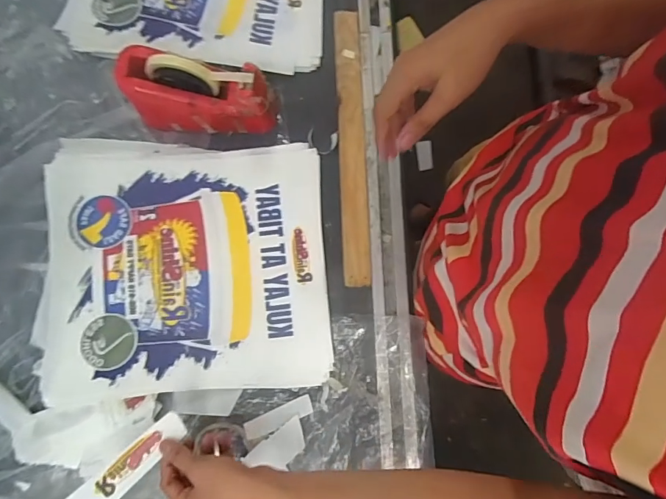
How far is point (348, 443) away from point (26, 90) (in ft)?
2.351

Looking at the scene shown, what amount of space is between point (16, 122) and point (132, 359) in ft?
1.348

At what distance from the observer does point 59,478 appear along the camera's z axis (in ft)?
1.897

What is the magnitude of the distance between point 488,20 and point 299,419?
522mm

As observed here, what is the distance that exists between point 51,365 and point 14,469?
0.459ft

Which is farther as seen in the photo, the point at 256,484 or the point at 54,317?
the point at 54,317

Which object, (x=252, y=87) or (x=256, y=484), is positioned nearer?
(x=256, y=484)

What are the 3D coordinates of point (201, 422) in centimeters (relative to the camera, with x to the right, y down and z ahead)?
(-17.8, 23.5, 58.6)

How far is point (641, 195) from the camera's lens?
0.230 metres

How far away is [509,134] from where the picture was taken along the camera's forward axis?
22.23 inches

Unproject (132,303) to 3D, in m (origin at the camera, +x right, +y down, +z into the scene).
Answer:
(-0.279, 0.075, 0.602)

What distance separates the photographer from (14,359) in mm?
601

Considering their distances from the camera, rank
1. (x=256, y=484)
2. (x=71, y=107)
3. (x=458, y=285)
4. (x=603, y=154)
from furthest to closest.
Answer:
(x=71, y=107)
(x=458, y=285)
(x=256, y=484)
(x=603, y=154)

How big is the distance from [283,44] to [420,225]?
844mm

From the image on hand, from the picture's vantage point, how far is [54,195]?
0.628 meters

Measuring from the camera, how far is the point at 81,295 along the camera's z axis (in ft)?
1.979

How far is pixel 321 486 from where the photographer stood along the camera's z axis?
42.2 centimetres

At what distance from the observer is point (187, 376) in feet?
1.903

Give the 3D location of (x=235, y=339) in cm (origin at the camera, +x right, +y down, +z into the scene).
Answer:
(-13.4, 12.4, 59.1)

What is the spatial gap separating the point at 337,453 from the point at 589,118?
1.639ft

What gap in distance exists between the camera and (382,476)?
42.0cm

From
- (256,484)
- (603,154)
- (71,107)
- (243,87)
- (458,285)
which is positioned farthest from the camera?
(71,107)
